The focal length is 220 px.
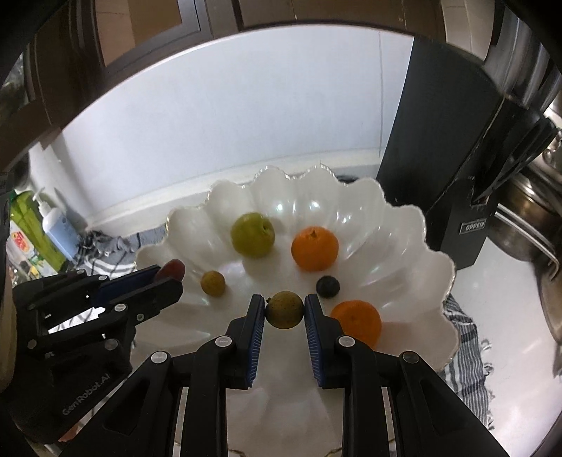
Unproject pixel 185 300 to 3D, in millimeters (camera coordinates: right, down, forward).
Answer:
(-104, 61, 204)

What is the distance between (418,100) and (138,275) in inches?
10.39

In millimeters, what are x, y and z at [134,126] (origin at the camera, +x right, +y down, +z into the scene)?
(-214, -164, 220)

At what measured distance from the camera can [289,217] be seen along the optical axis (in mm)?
257

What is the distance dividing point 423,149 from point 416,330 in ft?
0.51

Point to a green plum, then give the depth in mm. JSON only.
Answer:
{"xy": [252, 235], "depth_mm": 220}

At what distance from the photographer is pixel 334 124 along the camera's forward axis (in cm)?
26.0

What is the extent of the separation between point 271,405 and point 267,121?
1.008ft

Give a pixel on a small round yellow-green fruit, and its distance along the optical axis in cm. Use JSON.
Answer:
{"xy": [284, 309], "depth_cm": 11.5}

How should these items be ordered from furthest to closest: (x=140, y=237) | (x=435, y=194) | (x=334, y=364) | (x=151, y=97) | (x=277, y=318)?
(x=140, y=237)
(x=151, y=97)
(x=435, y=194)
(x=277, y=318)
(x=334, y=364)

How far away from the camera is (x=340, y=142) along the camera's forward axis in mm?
281

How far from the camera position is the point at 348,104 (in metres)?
0.24

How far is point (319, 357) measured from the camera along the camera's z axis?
0.07m

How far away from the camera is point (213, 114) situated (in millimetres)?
235

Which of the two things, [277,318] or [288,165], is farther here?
[288,165]

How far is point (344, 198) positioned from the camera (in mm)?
229

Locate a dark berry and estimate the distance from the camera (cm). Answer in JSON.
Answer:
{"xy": [327, 287], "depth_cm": 19.4}

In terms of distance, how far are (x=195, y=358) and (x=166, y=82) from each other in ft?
0.97

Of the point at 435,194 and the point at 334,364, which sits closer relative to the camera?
the point at 334,364

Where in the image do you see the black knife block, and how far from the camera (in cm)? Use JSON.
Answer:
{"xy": [456, 197], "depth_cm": 13.4}

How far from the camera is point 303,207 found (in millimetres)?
252

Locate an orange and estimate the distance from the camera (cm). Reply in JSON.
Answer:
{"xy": [314, 248], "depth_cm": 20.3}
